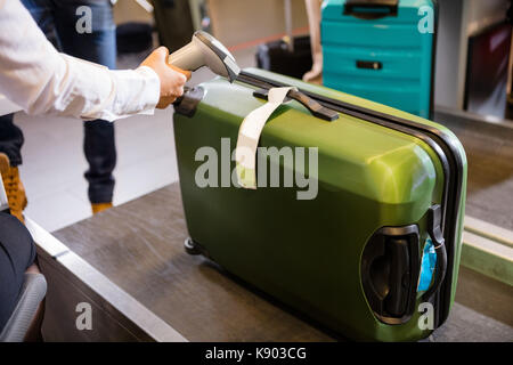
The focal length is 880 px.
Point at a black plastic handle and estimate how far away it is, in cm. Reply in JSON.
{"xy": [438, 249], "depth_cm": 183.2}
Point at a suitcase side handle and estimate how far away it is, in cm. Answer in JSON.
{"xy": [306, 103], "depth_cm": 194.2}
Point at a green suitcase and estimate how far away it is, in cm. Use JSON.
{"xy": [345, 212], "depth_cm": 180.7}
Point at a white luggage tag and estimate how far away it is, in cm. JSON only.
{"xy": [253, 137], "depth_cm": 191.1}
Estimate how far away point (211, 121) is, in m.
2.046
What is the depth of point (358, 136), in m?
1.822
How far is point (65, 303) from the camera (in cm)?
231.0
